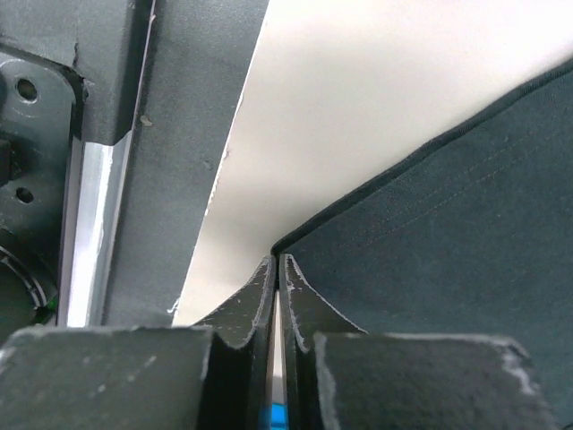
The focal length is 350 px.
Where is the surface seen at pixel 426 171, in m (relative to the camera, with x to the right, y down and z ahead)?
(0.055, -0.018, 0.136)

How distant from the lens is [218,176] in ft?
0.469

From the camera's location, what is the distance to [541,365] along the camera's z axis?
187 mm

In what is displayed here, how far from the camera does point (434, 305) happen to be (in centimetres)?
16.8

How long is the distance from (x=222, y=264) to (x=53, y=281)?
0.236 feet

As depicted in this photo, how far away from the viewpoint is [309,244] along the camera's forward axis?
152 millimetres

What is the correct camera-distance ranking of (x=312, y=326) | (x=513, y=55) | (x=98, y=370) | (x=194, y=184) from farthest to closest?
(x=194, y=184) > (x=513, y=55) > (x=312, y=326) > (x=98, y=370)

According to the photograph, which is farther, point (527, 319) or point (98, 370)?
point (527, 319)

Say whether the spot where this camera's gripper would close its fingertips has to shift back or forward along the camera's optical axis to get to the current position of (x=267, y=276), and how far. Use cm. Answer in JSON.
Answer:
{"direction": "back", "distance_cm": 3.0}

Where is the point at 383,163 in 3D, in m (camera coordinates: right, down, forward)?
(0.038, -0.022, 0.138)

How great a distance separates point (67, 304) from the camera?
0.166 meters

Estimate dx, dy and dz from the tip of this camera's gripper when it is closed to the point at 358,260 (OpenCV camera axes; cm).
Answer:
(3.6, -0.1, 0.7)

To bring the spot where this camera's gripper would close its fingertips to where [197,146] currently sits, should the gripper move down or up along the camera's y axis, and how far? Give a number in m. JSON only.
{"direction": "up", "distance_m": 0.051}

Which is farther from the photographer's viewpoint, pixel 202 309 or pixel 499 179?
pixel 202 309

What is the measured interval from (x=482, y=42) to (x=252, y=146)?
8.8 centimetres

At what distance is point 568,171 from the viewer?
0.444 ft

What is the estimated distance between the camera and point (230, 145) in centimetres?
13.7

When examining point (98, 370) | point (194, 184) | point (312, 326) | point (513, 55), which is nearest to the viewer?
point (98, 370)

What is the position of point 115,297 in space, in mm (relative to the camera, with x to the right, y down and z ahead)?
(-94, 44, 192)

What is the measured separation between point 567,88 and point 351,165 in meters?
0.078

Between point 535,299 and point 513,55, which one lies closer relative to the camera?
point 513,55

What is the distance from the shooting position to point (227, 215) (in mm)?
151

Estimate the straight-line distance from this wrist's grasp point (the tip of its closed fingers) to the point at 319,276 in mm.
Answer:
23

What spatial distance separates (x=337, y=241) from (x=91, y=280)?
11.6 cm

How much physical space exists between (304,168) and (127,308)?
0.430 feet

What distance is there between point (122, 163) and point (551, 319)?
0.711ft

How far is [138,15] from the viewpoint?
0.390ft
